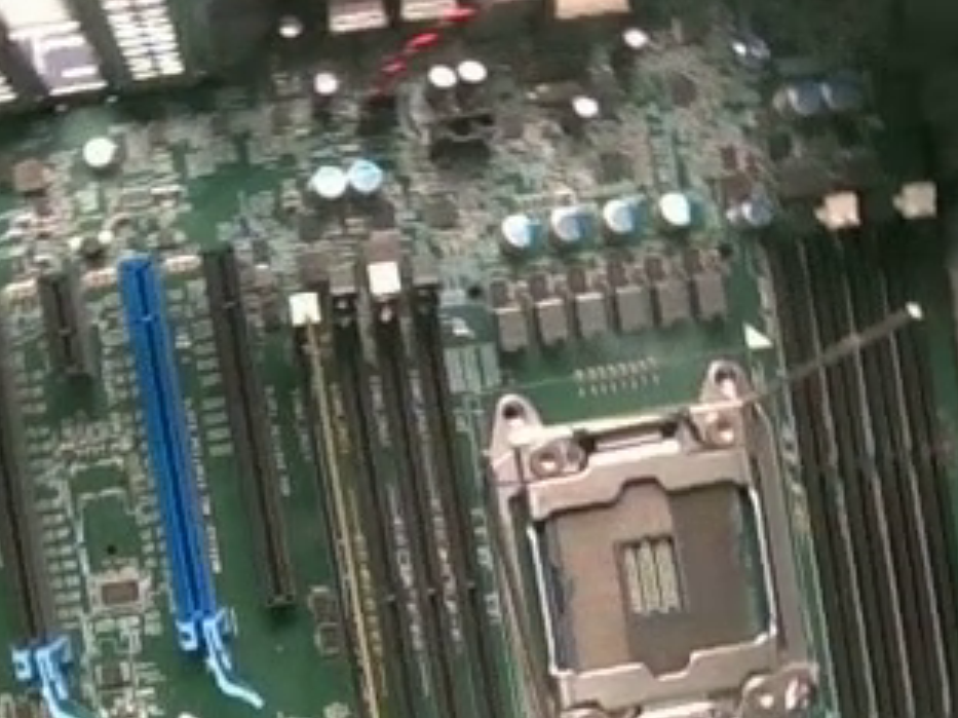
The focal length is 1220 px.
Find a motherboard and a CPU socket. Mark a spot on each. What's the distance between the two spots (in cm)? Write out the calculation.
Motherboard: at (334, 417), depth ≈ 31.3 cm
CPU socket: at (648, 556), depth ≈ 31.8 cm
Difference across the image ≈ 9.0 cm
Depth difference = 31.8 − 31.3 = 0.5 cm
Distance = √(difference across the image² + depth difference²) = √(9.0² + 0.5²) = 9.0 cm
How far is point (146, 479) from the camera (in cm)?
31.3
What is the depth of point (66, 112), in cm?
31.2
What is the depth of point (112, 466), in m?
0.31
